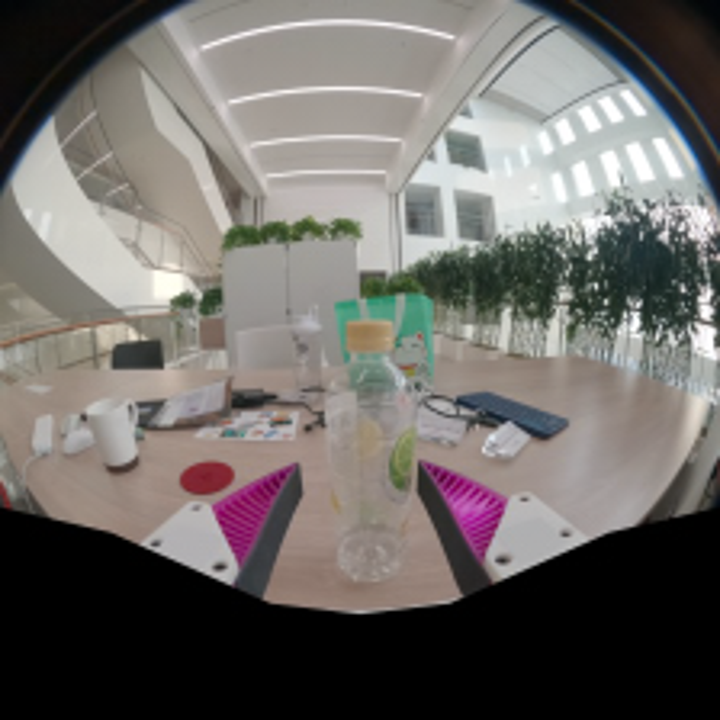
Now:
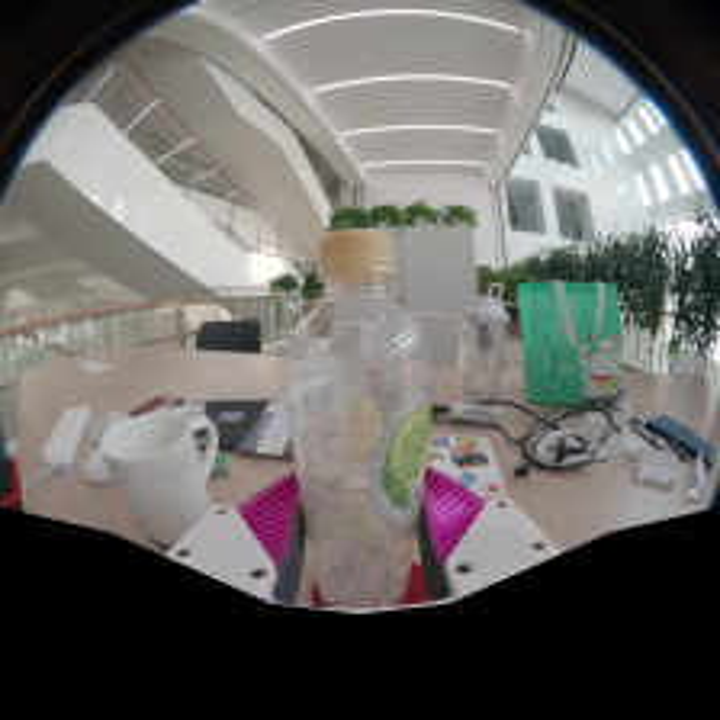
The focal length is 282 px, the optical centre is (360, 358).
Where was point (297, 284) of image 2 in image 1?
[195, 300]
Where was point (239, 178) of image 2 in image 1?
[149, 193]
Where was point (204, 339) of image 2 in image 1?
[118, 358]
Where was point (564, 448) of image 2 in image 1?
hidden
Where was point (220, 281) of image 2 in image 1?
[126, 300]
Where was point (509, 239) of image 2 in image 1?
[405, 243]
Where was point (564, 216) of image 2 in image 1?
[465, 219]
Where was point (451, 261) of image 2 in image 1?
[335, 272]
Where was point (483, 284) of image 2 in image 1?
[363, 291]
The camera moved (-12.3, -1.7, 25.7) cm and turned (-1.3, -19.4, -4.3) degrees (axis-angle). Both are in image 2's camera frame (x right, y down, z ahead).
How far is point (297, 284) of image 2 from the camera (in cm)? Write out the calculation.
Same point in image 1: (195, 300)
Lens distortion: too large to triangulate
Depth ≈ 329.1 cm
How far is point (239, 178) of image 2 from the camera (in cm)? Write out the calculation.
Same point in image 1: (149, 193)
Lens distortion: too large to triangulate
Depth ≈ 493.3 cm
